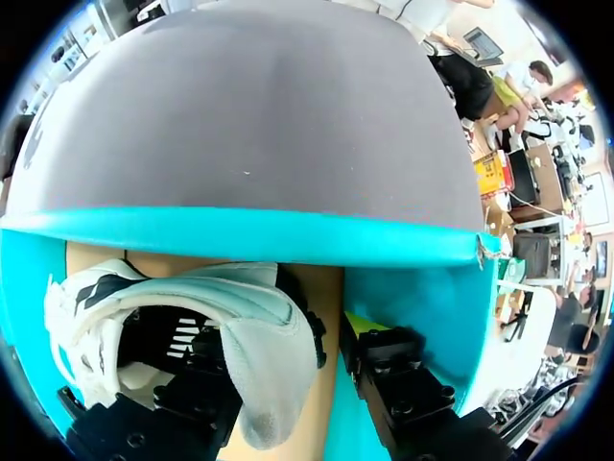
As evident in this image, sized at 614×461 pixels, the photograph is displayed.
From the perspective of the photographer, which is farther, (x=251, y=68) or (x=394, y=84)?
(x=394, y=84)

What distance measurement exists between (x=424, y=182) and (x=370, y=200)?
8.2 cm

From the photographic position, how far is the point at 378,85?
21.3 cm

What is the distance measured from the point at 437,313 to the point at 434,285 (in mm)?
11

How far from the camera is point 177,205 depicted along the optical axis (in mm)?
161

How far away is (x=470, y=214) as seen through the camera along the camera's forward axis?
0.698 feet

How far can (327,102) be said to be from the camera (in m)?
0.20

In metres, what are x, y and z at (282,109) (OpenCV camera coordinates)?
(-0.024, -0.133, 0.186)

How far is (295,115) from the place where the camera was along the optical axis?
7.37 inches

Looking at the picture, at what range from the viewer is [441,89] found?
0.801 feet

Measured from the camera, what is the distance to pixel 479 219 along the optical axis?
216mm

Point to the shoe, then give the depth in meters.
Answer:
(250, 307), 0.076 meters

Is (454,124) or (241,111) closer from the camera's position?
(241,111)

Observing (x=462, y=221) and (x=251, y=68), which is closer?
(x=251, y=68)

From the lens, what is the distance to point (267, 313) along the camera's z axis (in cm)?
7.8

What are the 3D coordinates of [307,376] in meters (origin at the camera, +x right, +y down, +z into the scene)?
(0.001, 0.061, 0.073)

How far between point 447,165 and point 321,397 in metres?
0.32

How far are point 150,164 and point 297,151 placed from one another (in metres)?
0.16
